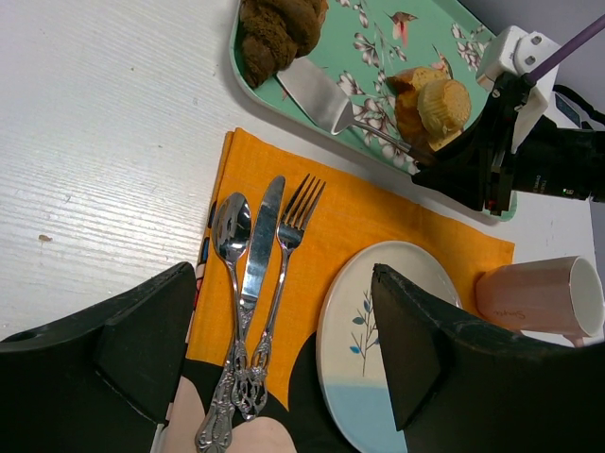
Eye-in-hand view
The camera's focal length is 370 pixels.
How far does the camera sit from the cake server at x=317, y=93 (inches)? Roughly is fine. I'd say 15 in.
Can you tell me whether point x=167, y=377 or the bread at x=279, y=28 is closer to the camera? Point x=167, y=377 is closer to the camera.
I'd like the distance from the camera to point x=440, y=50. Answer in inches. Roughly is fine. Maybe 20 in.
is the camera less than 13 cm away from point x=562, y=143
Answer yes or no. no
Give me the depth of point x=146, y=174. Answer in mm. Estimated at 272 mm.
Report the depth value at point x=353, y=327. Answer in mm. Looks like 340 mm.
